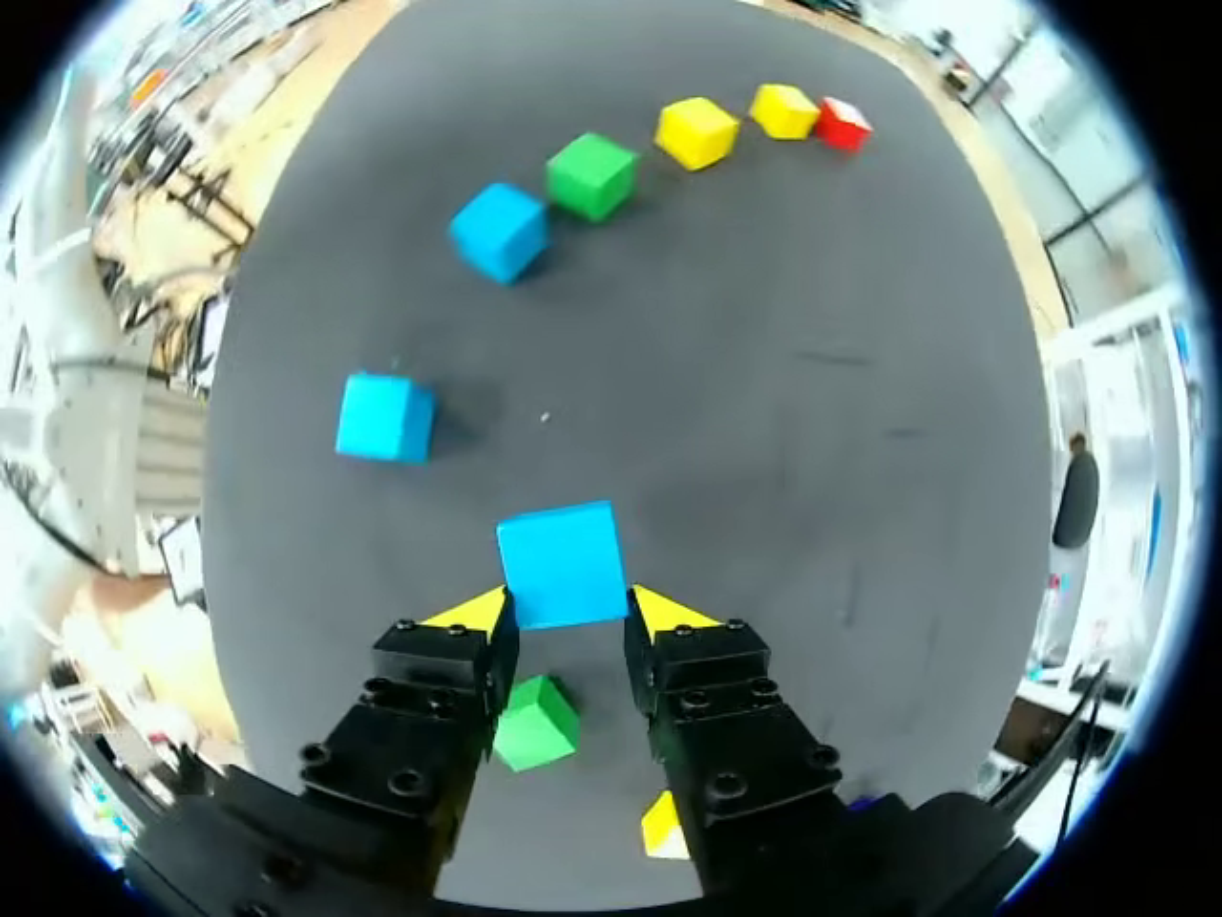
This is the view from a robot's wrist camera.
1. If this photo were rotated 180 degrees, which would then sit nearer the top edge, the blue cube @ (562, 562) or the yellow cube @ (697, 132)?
the blue cube
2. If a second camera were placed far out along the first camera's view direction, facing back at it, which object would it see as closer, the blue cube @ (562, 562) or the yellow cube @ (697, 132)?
the yellow cube
